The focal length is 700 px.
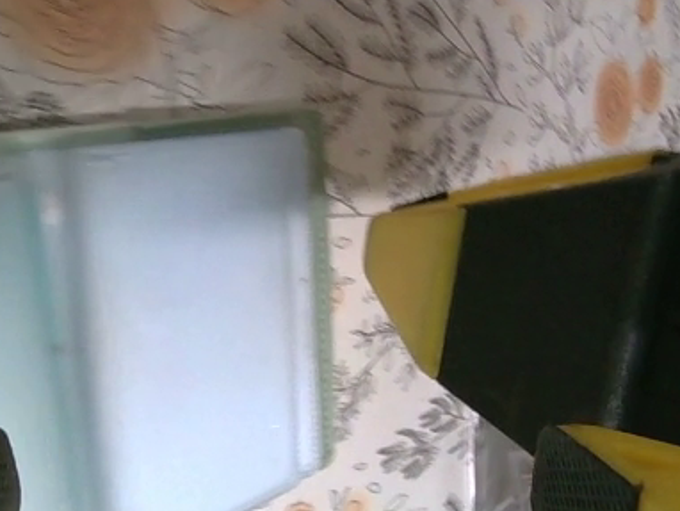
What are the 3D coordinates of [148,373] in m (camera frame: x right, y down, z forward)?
(-0.043, 0.027, 0.155)

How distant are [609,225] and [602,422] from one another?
3.4 centimetres

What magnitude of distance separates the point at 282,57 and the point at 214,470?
0.107m

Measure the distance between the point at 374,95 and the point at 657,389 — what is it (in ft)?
0.384

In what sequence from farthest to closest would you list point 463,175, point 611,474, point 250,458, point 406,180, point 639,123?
1. point 639,123
2. point 463,175
3. point 406,180
4. point 250,458
5. point 611,474

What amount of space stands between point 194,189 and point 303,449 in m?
0.086

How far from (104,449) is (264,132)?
0.279 ft

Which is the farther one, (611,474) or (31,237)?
(31,237)

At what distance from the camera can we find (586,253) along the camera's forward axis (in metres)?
0.124

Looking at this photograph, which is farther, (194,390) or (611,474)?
(194,390)

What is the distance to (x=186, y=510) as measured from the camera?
17.2 centimetres

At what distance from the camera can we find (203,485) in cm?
17.4

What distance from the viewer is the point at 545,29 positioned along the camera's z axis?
0.274 meters

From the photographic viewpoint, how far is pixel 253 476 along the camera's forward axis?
0.187 m

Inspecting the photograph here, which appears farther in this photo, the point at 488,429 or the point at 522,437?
the point at 488,429

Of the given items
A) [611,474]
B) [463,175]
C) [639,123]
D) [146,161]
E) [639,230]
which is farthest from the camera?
[639,123]

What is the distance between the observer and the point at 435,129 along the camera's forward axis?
0.760ft

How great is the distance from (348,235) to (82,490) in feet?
0.331

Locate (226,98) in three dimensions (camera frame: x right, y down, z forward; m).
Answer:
(-0.028, -0.039, 0.168)

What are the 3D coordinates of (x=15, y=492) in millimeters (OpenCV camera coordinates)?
(-45, 33, 94)

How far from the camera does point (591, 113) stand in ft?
1.019

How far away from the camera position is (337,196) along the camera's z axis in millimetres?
202

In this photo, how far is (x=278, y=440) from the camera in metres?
0.190
